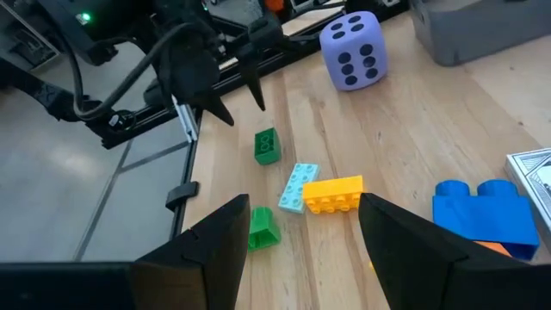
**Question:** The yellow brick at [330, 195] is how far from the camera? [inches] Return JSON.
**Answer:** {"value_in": 11.2}

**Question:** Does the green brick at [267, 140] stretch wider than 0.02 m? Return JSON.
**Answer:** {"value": true}

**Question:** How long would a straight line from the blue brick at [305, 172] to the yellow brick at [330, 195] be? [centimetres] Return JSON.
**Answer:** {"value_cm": 6.6}

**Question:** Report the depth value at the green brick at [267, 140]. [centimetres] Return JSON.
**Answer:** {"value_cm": 39.4}

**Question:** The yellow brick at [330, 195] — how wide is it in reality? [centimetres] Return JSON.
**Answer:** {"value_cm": 3.2}

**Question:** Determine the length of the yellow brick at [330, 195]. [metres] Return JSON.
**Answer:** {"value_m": 0.061}

